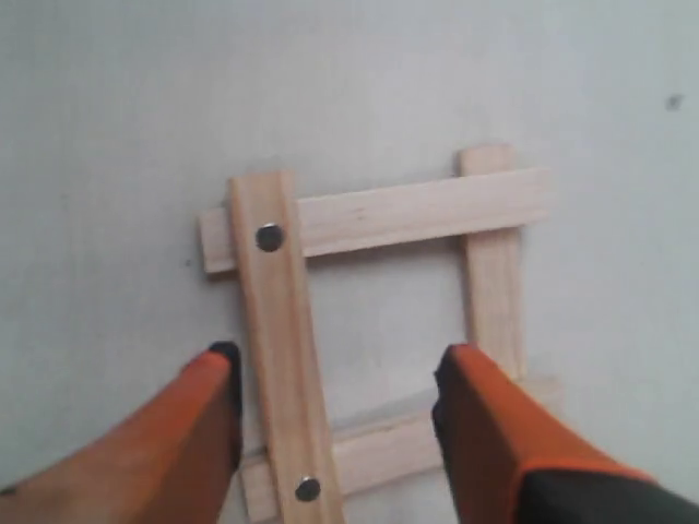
Prompt: Please report the distance between the lens and the spot at x=153, y=195. No need to be exact.
Response: 144 millimeters

Prompt: Please report the distance between the lens and the spot at x=641, y=471. No need to be exact.
Response: 219 millimeters

Prompt: Please report the distance between the lens and the spot at x=111, y=117. No need to be exact.
Response: 137 millimeters

Prompt: Please report the distance between the lens and the spot at x=425, y=145. No need to be exact.
Response: 167 millimeters

